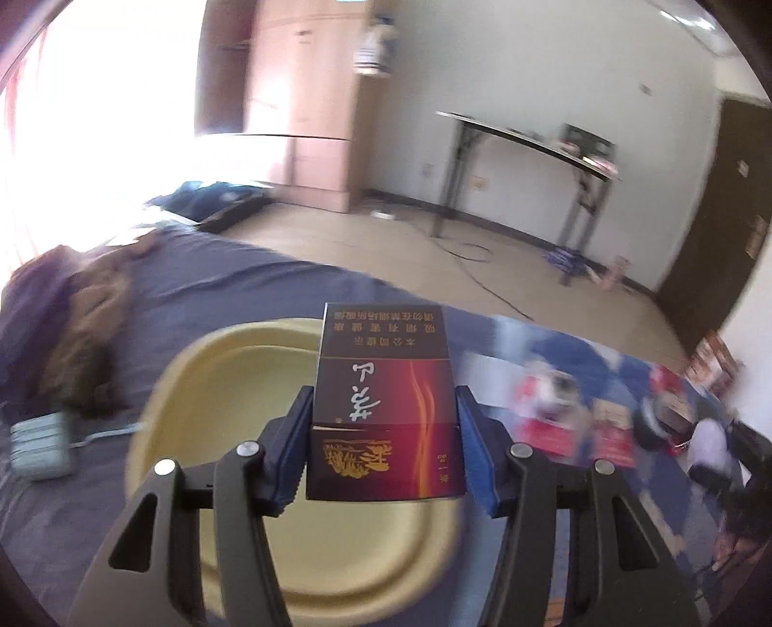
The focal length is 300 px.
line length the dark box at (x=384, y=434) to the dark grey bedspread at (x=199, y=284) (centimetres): 34
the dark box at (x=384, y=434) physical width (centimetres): 5
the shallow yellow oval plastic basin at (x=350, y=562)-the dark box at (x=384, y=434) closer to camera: dark box
